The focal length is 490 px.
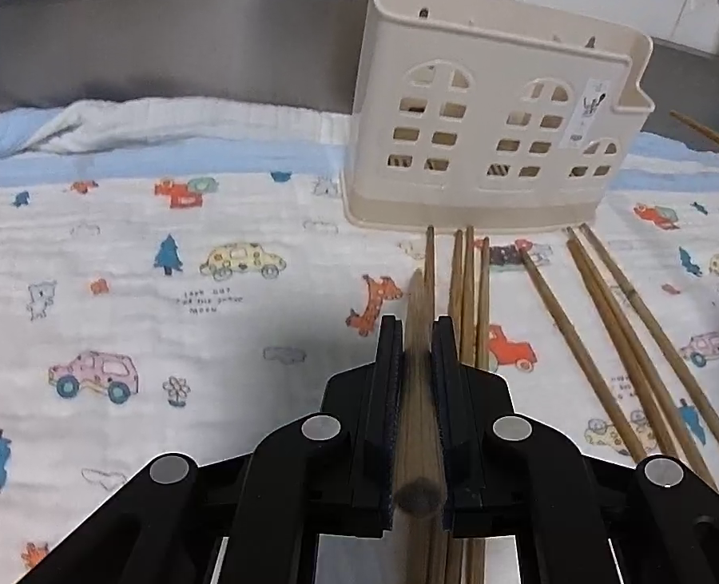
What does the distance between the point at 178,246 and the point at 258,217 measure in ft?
0.18

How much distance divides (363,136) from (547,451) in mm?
232

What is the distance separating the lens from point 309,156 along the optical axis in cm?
35.1

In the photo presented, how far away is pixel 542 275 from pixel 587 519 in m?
0.27

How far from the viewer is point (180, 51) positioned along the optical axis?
31.0cm

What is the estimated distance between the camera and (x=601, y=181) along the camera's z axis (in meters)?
0.31

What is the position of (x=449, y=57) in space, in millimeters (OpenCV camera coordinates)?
(43, -116, 221)

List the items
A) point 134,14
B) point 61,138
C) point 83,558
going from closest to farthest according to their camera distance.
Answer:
point 83,558, point 134,14, point 61,138

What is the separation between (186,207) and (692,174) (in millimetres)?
478

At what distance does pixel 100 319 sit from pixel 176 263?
2.29 inches

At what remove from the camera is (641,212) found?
0.36 meters

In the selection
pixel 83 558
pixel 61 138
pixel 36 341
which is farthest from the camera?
pixel 61 138

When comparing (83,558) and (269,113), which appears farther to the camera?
(269,113)

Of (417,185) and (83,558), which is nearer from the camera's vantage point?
(83,558)

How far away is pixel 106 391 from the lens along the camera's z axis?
0.725 feet

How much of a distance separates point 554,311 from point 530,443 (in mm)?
232

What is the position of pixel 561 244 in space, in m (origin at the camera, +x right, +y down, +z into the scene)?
(0.142, -0.031, 0.327)

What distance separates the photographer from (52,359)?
225 mm

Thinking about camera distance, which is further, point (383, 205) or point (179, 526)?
point (383, 205)

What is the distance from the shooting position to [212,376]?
0.777ft

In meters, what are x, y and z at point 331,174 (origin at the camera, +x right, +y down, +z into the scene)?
(-0.020, -0.083, 0.344)

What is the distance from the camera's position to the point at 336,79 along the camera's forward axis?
348mm

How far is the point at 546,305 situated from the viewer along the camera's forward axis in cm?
28.9
